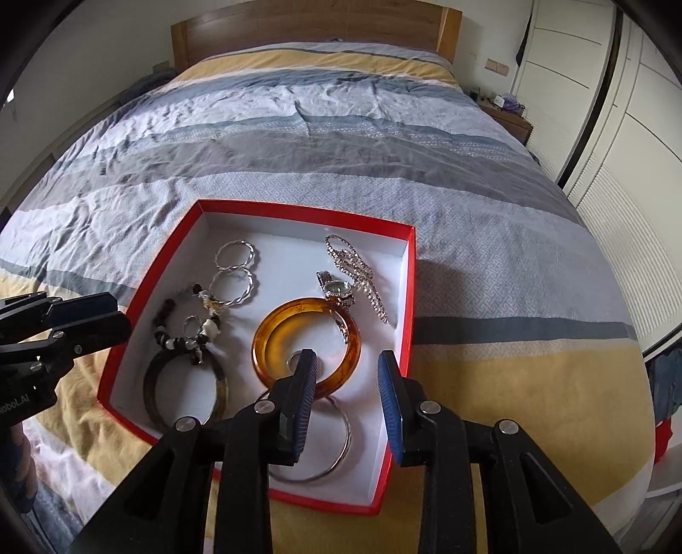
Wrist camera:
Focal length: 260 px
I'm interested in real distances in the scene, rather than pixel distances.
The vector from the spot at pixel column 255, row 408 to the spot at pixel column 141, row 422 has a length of 154mm.
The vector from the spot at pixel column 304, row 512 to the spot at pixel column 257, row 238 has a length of 227mm.
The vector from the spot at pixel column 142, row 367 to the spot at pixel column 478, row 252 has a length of 322mm.
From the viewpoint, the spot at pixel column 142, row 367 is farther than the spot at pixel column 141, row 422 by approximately 23mm.
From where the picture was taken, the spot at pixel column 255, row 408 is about 76mm away.
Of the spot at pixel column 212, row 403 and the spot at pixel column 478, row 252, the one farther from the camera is the spot at pixel column 478, row 252.
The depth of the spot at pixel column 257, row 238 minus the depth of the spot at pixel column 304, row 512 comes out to 117mm.
